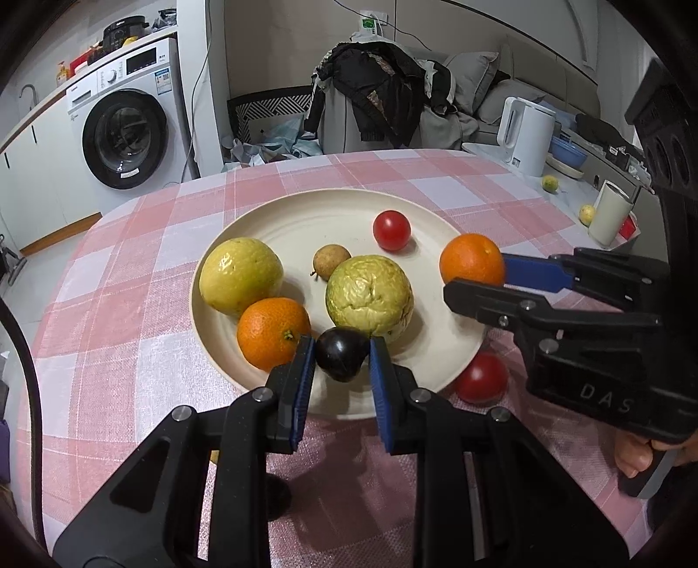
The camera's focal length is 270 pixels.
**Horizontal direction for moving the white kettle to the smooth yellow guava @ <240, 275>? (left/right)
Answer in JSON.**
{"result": "left"}

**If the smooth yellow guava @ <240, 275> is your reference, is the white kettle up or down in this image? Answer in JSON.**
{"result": "up"}

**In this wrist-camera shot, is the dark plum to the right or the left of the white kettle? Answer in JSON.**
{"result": "left"}

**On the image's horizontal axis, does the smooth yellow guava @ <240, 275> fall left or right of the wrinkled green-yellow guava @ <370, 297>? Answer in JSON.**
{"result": "left"}

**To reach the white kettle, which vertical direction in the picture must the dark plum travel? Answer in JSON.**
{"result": "up"}

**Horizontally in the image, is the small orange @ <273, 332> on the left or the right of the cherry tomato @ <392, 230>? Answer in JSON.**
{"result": "left"}

